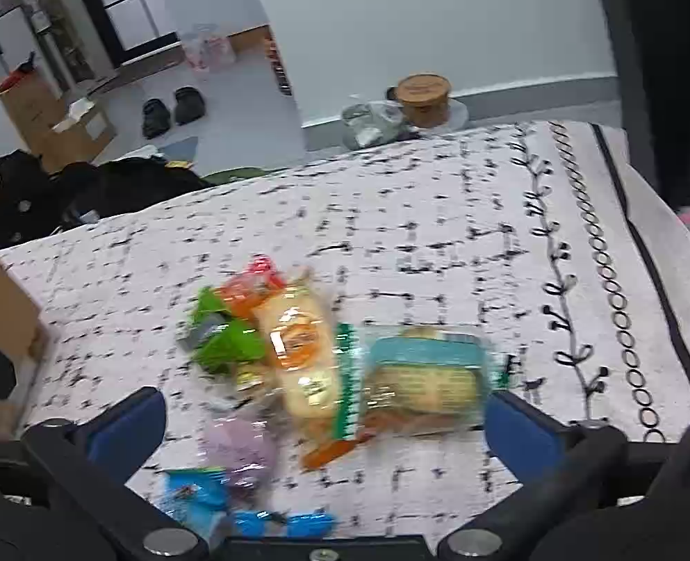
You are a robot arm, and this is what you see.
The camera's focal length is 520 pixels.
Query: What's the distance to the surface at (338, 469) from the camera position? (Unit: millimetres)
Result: The surface at (338, 469) is at a depth of 239 millimetres.
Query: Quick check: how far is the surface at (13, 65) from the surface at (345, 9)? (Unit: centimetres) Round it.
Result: Straight-line distance, the surface at (13, 65) to the surface at (345, 9): 217 centimetres.
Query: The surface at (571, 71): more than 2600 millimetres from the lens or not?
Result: nope
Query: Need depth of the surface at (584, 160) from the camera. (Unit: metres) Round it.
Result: The range from the camera to the surface at (584, 160) is 0.33 metres.
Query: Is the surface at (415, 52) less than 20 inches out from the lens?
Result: nope
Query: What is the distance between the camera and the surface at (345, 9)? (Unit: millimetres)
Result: The distance between the lens and the surface at (345, 9) is 1194 millimetres.
